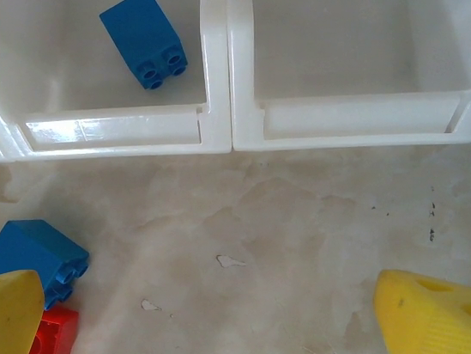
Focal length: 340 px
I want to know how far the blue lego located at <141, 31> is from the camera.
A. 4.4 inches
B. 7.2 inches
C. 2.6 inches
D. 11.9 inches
B. 7.2 inches
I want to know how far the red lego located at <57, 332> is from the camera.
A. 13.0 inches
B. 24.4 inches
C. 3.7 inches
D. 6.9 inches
D. 6.9 inches
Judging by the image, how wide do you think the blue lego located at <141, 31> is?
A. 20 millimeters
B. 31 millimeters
B. 31 millimeters
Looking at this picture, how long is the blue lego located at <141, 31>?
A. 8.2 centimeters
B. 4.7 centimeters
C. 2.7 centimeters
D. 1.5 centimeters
B. 4.7 centimeters
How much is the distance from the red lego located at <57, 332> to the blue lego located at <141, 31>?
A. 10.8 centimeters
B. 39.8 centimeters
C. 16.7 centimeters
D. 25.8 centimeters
C. 16.7 centimeters
